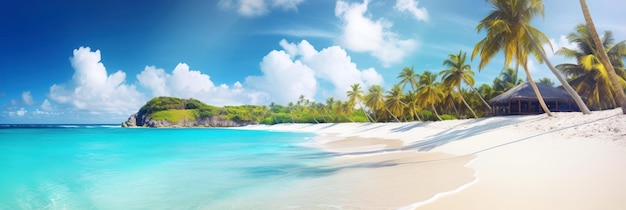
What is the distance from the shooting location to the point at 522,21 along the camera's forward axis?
17.2 m

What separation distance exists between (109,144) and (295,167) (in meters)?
25.4

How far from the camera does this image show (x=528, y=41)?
57.1 feet

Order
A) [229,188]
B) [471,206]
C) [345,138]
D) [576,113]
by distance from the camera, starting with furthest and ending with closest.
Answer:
[345,138] > [576,113] > [229,188] > [471,206]

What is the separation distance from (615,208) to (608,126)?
25.5 ft

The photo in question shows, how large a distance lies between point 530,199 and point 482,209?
941 mm

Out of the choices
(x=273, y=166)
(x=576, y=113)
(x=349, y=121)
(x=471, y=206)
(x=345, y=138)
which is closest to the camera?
(x=471, y=206)

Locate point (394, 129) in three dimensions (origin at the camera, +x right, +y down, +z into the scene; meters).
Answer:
(8.65, 2.60, 35.06)

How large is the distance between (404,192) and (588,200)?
2705mm

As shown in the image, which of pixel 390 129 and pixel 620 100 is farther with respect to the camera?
pixel 390 129

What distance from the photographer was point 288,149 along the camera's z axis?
20250 millimetres

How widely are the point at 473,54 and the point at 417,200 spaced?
660 inches

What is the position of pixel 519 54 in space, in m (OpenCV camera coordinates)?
(11.08, -2.71, 17.73)

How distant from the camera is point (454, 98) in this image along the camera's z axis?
1692 inches

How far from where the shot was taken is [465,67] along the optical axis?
3325cm

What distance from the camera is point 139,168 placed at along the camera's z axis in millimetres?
12984

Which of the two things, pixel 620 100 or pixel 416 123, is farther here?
pixel 416 123

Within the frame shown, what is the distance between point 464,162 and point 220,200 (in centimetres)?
676

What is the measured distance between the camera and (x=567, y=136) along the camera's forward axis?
10.6 m

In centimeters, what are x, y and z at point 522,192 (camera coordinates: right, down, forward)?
(347, 145, 548)

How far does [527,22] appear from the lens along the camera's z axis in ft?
57.6

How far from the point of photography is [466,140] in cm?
1513

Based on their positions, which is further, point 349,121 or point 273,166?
point 349,121
